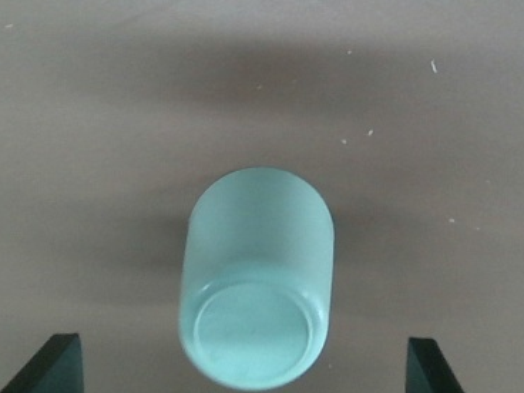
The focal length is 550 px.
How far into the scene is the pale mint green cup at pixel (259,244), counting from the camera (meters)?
0.207m
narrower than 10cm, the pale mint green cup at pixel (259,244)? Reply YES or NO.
YES
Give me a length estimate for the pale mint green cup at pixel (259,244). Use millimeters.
100mm
